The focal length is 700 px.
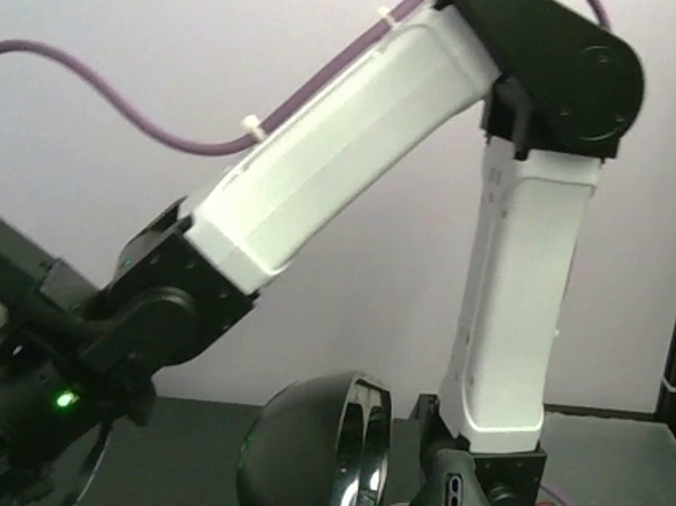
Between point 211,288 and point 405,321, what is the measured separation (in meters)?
0.43

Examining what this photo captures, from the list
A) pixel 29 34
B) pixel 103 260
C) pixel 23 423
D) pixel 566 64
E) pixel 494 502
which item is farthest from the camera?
pixel 103 260

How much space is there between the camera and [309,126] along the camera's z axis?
352mm

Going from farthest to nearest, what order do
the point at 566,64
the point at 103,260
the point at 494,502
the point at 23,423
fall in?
the point at 103,260 > the point at 494,502 > the point at 23,423 > the point at 566,64

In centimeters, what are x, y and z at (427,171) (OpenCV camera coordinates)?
(9.4, -8.5, 71.5)

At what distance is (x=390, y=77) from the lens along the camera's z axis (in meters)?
0.35

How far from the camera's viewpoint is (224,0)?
68.3 cm

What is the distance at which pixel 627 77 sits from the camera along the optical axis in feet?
1.14

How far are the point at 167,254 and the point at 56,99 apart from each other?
0.45 m

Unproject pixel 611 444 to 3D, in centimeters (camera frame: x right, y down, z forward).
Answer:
(29.2, 20.5, 71.5)

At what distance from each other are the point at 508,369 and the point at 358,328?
366mm

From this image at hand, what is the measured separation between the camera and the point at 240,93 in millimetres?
707

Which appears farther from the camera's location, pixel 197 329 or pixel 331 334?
pixel 331 334

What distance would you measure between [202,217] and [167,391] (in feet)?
1.65

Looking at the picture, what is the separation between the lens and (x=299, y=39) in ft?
2.25

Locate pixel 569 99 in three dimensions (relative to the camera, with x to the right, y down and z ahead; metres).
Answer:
(0.120, -0.080, 0.345)

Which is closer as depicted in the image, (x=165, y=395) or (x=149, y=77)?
(x=149, y=77)

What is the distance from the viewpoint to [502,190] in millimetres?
382

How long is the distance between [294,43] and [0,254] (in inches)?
16.17

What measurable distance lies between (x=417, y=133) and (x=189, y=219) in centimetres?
12.3

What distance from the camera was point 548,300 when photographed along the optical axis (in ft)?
1.31

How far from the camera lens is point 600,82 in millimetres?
345

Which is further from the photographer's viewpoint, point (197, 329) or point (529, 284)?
point (529, 284)
